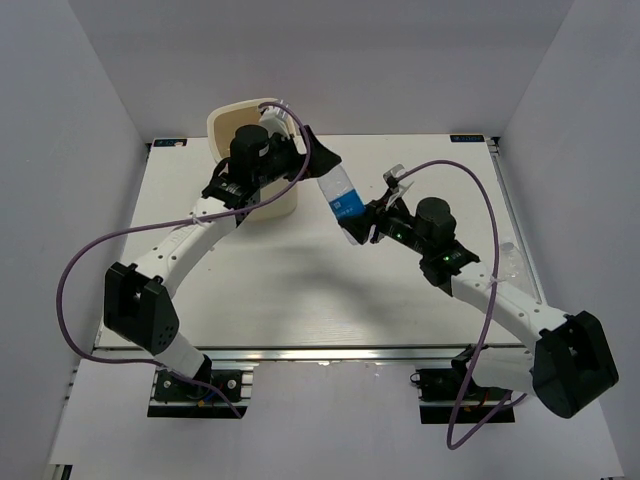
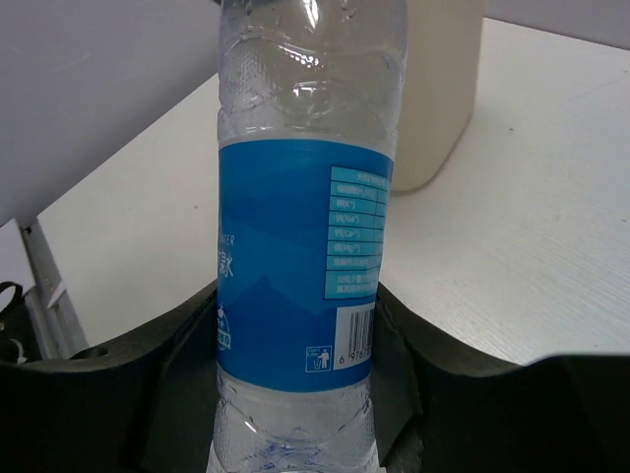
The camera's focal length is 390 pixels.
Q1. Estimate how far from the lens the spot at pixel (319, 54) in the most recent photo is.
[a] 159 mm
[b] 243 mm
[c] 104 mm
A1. [c]

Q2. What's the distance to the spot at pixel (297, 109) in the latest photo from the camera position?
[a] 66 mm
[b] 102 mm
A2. [b]

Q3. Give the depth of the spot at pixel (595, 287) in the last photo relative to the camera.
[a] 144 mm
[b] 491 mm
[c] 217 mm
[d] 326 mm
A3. [d]

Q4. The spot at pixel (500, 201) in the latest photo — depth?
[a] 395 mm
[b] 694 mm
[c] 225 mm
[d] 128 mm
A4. [a]

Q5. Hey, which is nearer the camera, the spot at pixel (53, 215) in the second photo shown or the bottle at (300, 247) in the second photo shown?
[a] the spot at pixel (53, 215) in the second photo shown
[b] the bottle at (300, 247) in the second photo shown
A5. [b]

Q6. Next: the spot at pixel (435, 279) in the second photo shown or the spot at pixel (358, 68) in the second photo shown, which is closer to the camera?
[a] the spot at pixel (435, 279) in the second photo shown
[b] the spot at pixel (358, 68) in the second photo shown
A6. [b]

